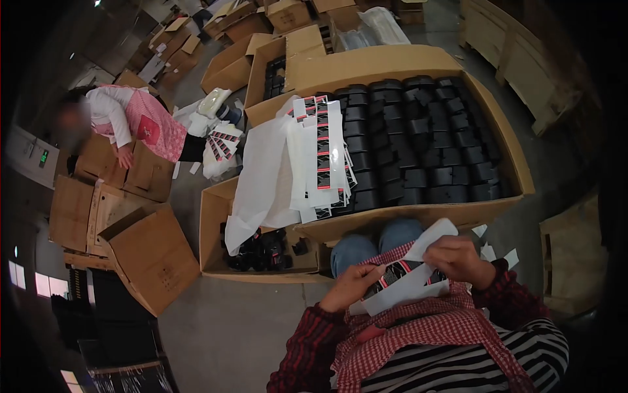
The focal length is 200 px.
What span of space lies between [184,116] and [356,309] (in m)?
2.065

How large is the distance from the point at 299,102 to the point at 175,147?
87.4 centimetres

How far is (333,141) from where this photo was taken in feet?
1.854

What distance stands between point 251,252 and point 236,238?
0.470 metres

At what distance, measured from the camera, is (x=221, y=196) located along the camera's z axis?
42.92 inches

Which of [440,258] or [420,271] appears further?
[420,271]

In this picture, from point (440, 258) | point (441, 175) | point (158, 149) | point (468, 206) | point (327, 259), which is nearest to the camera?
point (440, 258)

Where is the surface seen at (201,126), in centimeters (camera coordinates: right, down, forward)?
(-98.2, -67.8, 156.6)

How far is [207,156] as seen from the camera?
1.041m

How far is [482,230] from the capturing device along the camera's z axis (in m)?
0.667

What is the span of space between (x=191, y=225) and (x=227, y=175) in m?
0.721

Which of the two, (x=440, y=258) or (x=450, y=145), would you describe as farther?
(x=450, y=145)

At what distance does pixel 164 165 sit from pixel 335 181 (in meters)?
1.727

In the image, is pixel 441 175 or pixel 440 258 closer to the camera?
pixel 440 258

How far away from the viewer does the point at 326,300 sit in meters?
0.322

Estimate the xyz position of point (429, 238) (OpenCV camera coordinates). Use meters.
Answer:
(0.229, 0.072, 0.327)

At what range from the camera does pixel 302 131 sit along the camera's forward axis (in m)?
0.603

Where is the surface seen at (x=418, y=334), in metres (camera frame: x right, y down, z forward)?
(0.166, 0.202, 0.221)

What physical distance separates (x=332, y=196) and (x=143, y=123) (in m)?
1.127

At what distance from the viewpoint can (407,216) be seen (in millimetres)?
464

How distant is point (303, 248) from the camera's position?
3.201 ft

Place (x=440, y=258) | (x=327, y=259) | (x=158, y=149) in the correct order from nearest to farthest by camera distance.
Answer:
(x=440, y=258), (x=327, y=259), (x=158, y=149)

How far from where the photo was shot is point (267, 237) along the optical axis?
107.7 cm
